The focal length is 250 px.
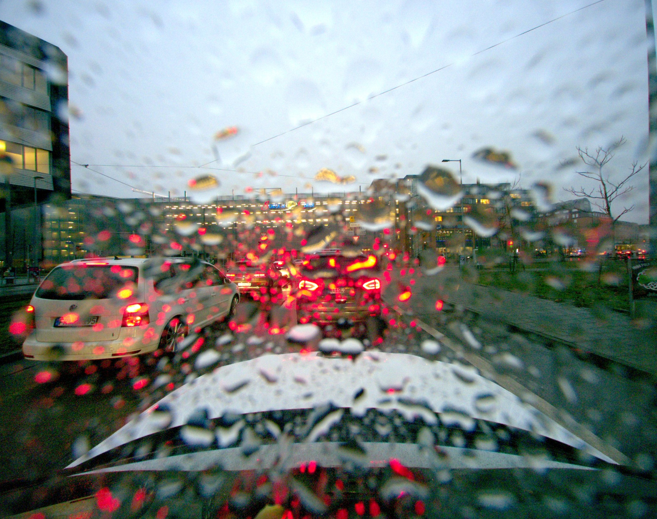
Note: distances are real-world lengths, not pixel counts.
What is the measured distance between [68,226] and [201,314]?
113 meters

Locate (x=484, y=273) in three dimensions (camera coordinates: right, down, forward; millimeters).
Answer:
(9809, 990, 15904)

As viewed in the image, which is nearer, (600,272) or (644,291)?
(644,291)

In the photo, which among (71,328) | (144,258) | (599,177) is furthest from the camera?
(599,177)

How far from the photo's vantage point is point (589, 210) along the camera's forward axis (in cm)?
878

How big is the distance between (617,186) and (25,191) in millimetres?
40985

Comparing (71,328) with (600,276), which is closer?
(71,328)

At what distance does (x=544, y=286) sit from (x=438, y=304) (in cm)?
474

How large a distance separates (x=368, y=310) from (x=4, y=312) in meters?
11.4

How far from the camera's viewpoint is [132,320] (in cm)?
344

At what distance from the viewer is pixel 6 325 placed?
564cm

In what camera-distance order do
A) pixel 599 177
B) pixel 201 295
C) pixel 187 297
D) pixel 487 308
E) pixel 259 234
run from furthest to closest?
pixel 259 234 > pixel 599 177 > pixel 487 308 > pixel 201 295 > pixel 187 297

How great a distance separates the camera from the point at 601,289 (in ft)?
26.4

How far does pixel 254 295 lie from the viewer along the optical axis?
995 centimetres

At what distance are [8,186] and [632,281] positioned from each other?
38782 millimetres

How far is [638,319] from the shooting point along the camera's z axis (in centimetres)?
498

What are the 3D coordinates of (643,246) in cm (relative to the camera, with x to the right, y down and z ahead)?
(637, -23, 504)

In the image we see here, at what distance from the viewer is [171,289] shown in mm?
3984

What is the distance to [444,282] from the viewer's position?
12473mm

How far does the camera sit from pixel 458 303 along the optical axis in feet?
25.1

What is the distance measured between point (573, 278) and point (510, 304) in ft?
26.3

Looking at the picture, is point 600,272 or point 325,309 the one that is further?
point 600,272

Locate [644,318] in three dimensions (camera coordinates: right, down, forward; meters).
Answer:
(6.49, 1.24, 5.12)
